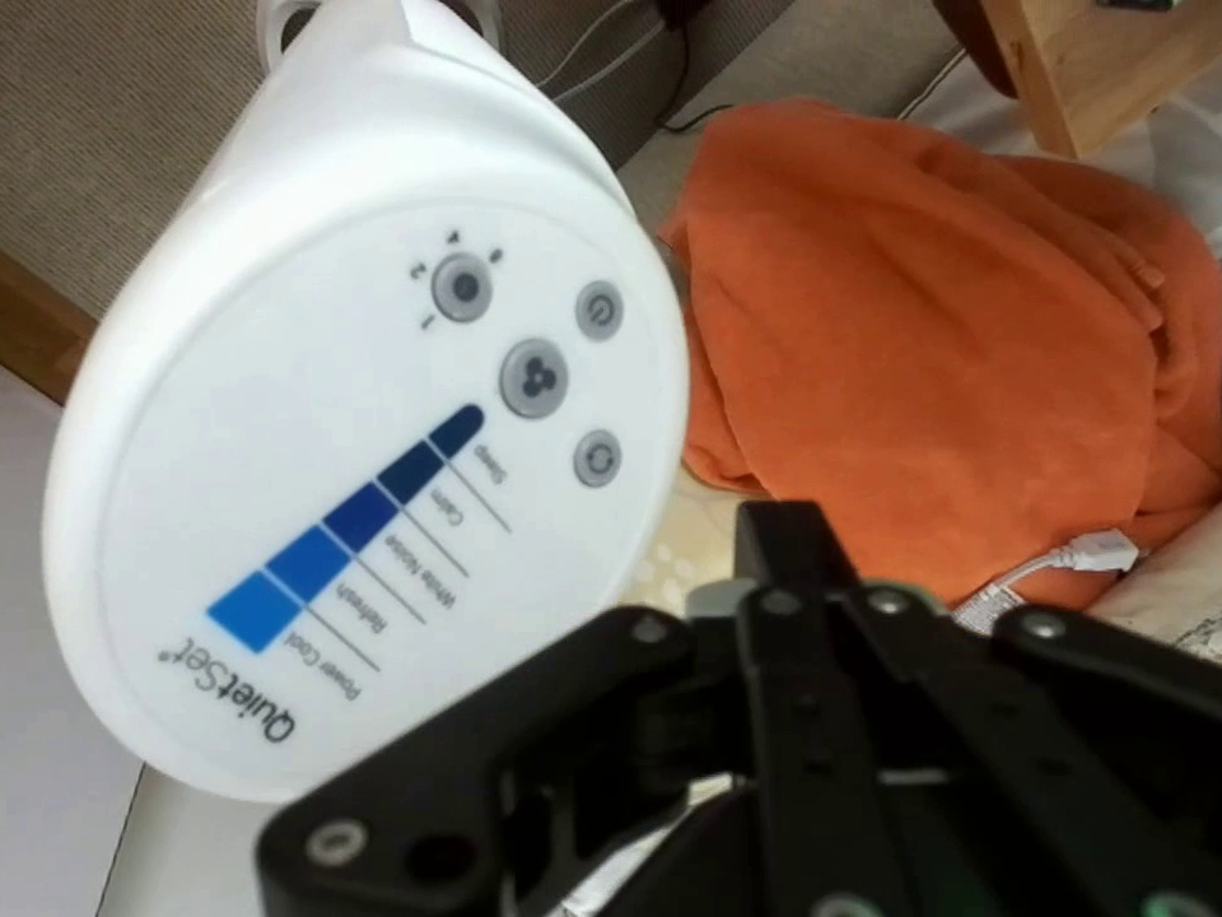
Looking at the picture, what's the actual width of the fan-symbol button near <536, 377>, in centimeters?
1.4

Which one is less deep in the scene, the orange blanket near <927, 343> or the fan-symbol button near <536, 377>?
fan-symbol button

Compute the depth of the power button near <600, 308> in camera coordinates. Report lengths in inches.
7.7

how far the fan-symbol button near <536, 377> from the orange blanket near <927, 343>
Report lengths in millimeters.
389

